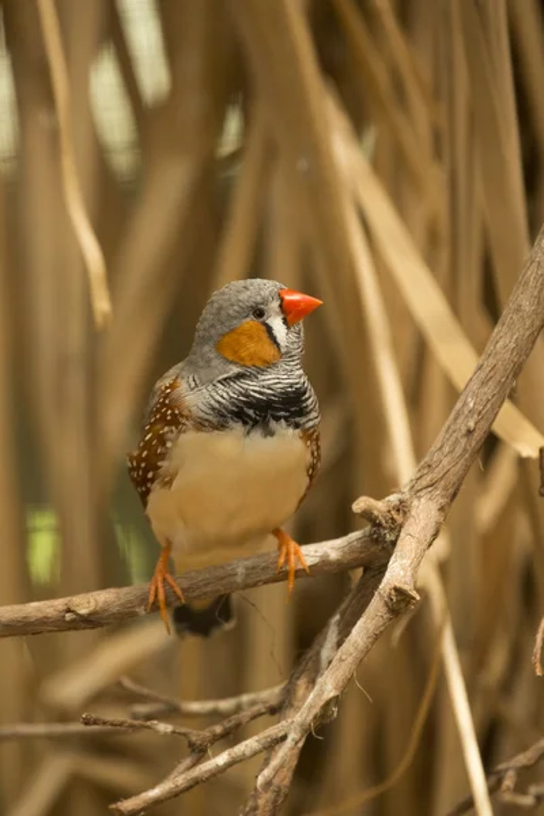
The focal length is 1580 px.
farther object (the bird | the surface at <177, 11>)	the surface at <177, 11>
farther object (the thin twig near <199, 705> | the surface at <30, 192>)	the surface at <30, 192>
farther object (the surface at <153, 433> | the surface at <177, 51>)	the surface at <177, 51>
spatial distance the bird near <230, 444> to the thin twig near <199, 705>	92 millimetres
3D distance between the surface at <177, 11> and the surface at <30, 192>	76 millimetres
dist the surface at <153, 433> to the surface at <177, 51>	161 millimetres
